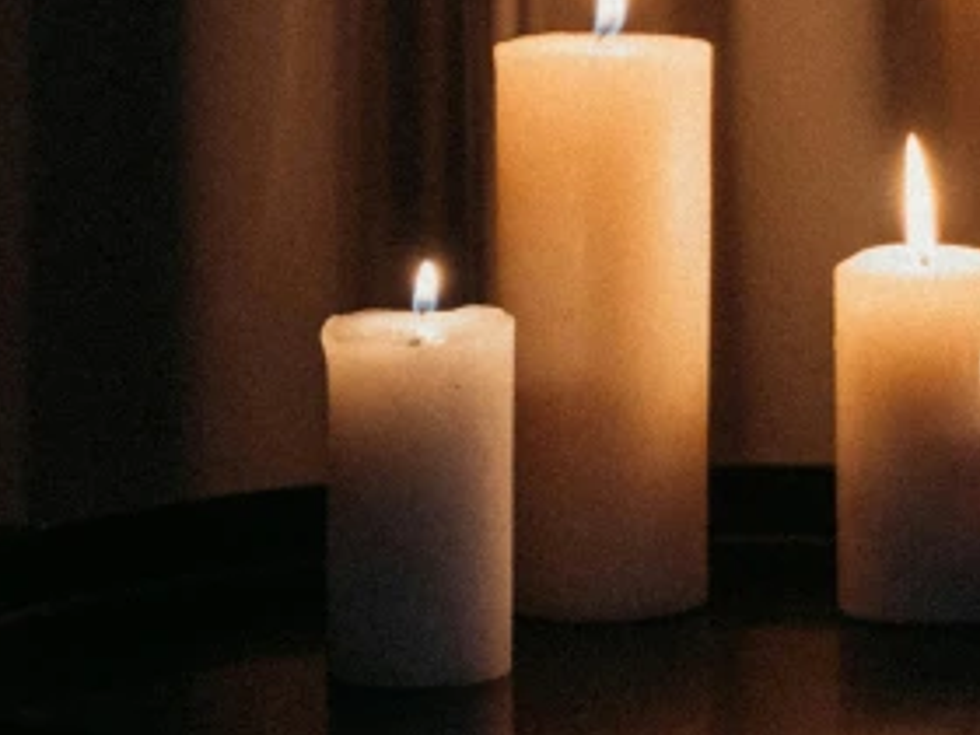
Weighing the table top surface at (x=635, y=712) against the spot at (x=390, y=61) for camera distance, the nearer is the table top surface at (x=635, y=712).
The range from the camera to the white pillar candle at (x=610, y=309) is 41.4 inches.
Looking through the camera, the short white pillar candle at (x=929, y=425) is about 40.8 inches away.
The spot at (x=92, y=211) sits deeper in the scene than the spot at (x=659, y=99), by 10.9 inches.
The range from the camera to the spot at (x=554, y=285) is 41.5 inches.
